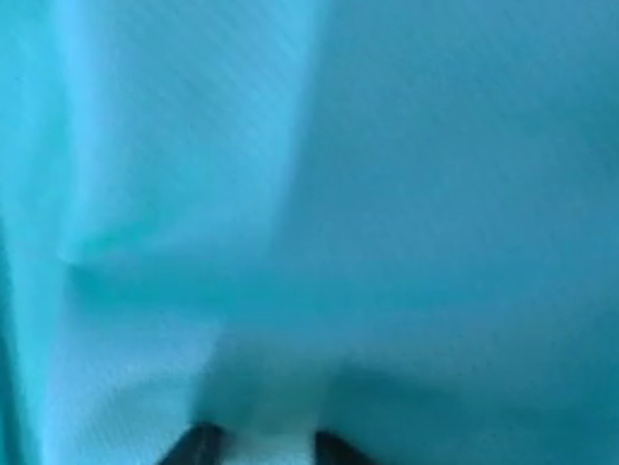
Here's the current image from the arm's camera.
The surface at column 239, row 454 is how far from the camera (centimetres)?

14.6 cm

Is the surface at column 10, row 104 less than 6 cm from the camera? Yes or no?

no

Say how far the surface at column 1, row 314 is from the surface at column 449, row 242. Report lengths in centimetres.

8.0 cm

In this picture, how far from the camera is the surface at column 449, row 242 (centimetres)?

12.1 cm

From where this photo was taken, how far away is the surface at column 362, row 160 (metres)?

0.121 m

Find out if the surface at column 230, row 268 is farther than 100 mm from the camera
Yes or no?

yes

